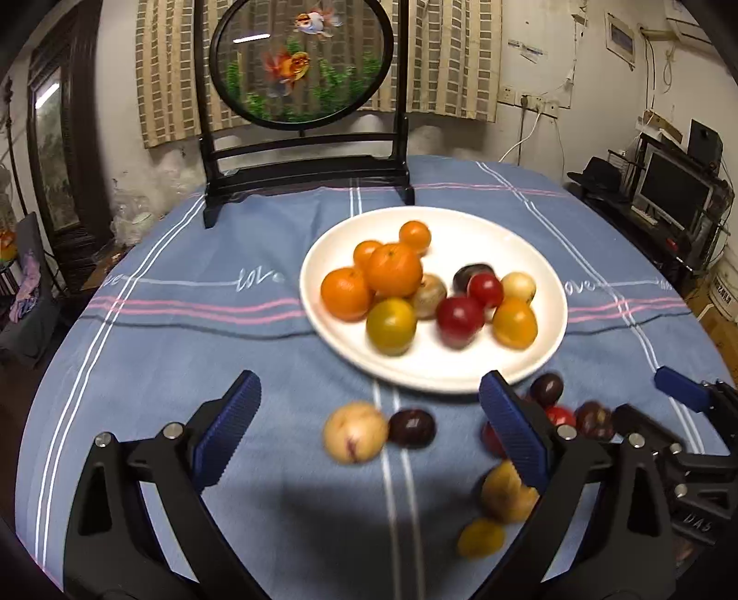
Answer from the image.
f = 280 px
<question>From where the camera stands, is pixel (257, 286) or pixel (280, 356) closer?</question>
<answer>Pixel (280, 356)</answer>
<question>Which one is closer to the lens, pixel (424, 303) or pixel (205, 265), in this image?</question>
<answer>Pixel (424, 303)</answer>
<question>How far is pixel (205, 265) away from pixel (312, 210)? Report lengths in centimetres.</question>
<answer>Around 17.9 cm</answer>
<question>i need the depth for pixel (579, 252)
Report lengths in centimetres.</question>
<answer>Around 33.0 cm</answer>
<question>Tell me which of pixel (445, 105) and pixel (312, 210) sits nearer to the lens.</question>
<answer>Pixel (312, 210)</answer>
